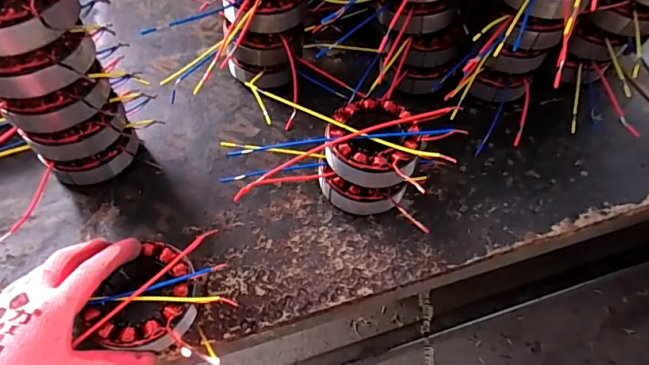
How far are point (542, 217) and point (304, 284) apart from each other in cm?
24.3

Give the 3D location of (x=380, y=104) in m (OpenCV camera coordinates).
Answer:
(0.053, -0.074, 0.417)

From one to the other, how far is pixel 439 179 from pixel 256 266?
0.206 metres

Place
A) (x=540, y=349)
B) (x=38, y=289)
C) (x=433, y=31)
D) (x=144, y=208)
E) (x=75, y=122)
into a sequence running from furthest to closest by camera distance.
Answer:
1. (x=540, y=349)
2. (x=433, y=31)
3. (x=144, y=208)
4. (x=75, y=122)
5. (x=38, y=289)

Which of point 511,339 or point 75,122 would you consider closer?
point 75,122

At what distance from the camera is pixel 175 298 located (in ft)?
1.106

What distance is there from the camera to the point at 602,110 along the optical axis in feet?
1.679

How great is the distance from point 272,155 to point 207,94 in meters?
0.117

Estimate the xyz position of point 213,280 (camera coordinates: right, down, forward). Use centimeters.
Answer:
(-9.8, 8.7, 38.9)

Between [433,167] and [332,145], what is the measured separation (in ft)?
0.446

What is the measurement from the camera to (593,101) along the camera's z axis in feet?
1.691

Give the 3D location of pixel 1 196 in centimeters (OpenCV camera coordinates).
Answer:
(-31.4, 1.4, 42.5)

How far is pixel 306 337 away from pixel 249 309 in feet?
1.848

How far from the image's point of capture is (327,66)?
1.817 ft

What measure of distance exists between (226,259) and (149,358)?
0.102 metres

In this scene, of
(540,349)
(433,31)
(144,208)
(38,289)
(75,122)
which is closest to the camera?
(38,289)

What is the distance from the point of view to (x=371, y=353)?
0.748 meters

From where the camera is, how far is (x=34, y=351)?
0.907 feet

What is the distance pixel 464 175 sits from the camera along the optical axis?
46.0 cm

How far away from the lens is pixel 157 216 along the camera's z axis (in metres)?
0.418

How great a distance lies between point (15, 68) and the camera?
314 millimetres

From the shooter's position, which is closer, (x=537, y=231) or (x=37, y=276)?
(x=37, y=276)
